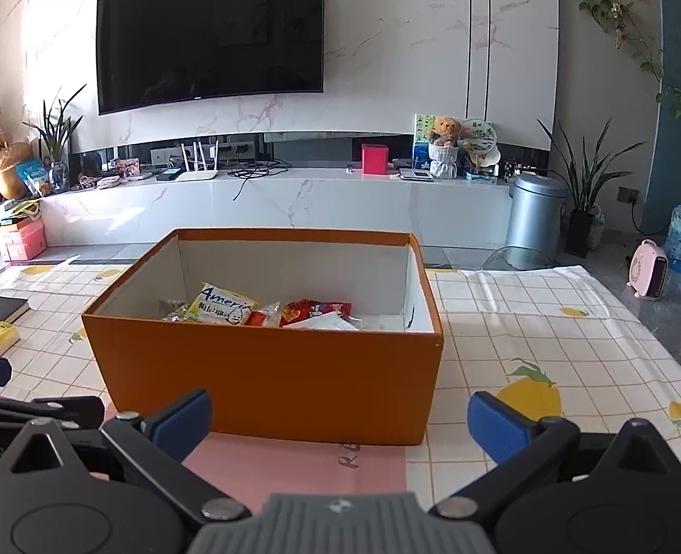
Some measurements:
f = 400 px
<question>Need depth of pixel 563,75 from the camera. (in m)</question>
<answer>1.67 m</answer>
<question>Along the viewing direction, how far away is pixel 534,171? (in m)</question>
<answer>1.75 m</answer>
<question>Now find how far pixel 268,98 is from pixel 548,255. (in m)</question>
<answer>1.52 m</answer>
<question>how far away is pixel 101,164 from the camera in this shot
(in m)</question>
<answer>1.92 m</answer>
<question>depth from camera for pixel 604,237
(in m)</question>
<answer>2.04 m</answer>
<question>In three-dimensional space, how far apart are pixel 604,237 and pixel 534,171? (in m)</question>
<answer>0.78 m</answer>
